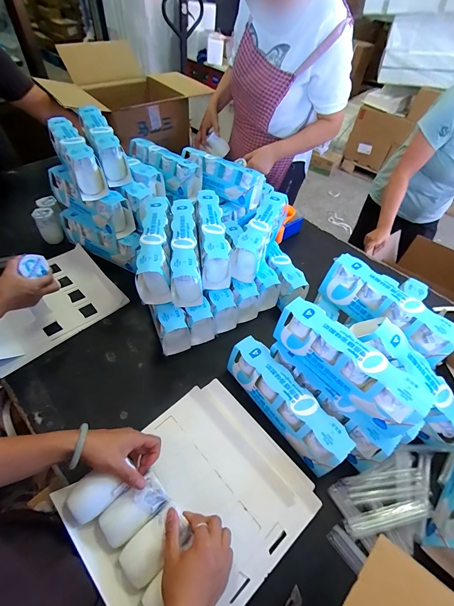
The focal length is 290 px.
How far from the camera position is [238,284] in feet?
2.31

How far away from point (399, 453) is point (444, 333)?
0.25 m

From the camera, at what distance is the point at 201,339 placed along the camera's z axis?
70.7 cm

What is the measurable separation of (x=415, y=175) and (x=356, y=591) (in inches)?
46.93

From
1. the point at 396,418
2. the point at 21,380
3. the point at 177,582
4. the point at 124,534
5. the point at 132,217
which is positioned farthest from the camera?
the point at 132,217

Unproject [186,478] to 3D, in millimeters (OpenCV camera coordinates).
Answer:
(-71, 309, 511)

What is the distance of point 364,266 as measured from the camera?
2.029ft

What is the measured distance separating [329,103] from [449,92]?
379mm

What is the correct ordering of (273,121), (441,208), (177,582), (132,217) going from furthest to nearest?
1. (441,208)
2. (273,121)
3. (132,217)
4. (177,582)

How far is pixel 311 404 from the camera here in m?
0.53

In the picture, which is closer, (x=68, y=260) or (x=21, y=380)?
(x=21, y=380)

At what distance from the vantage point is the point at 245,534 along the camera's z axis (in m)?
0.47

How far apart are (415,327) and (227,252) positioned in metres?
0.40

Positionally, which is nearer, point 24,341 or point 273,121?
point 24,341

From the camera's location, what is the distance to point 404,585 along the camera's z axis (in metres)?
0.33

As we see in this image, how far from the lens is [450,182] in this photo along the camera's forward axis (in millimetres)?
1047

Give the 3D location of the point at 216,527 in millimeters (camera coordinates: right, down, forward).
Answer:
(-16, 333, 430)

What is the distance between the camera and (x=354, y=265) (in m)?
0.62

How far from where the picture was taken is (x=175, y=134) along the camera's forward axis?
1.19 m

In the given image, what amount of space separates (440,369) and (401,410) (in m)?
0.31

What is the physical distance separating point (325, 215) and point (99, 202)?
2.06 m

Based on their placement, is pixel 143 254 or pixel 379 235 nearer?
pixel 143 254

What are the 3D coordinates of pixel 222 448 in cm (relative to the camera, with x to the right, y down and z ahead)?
(-0.8, 27.2, 54.3)
